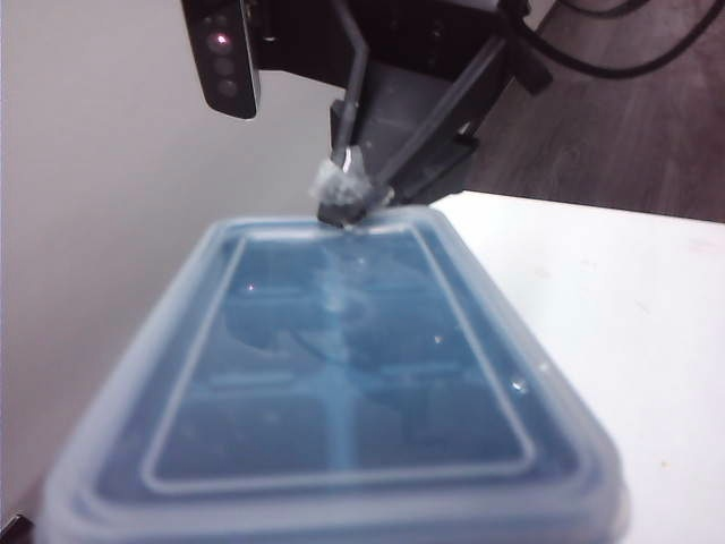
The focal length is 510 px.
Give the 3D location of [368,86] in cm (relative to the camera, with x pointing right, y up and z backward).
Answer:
(-0.1, 6.0, -16.5)

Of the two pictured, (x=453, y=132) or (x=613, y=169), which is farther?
(x=613, y=169)

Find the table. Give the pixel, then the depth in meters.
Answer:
(611, 294), 0.446 meters

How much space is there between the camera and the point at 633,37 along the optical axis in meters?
2.226

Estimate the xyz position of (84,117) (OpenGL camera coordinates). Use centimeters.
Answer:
(-33.4, 18.1, -60.1)

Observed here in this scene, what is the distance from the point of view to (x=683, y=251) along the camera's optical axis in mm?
467

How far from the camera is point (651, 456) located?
0.342m

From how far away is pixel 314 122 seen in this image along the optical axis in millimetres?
1005

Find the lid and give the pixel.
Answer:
[341,374]

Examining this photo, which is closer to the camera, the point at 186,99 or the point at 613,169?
the point at 186,99

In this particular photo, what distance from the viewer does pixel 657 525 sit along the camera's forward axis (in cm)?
31.2

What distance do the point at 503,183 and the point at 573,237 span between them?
1.175 meters

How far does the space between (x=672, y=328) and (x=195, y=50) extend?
0.393 meters

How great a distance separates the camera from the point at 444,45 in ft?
0.539

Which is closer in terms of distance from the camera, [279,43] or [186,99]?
[279,43]

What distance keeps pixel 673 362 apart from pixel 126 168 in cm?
64.3

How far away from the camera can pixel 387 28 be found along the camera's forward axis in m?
0.169

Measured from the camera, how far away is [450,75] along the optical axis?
166 millimetres

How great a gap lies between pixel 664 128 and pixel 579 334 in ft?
5.235
